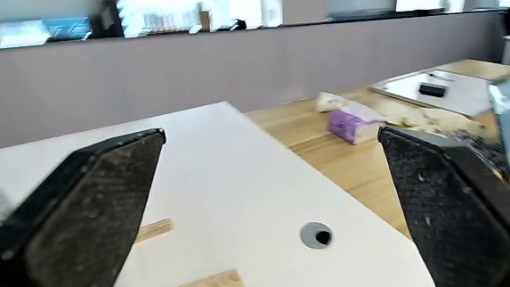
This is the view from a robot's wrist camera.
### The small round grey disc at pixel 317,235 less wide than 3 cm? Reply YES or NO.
NO

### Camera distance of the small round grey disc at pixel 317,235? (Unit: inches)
18.3 in

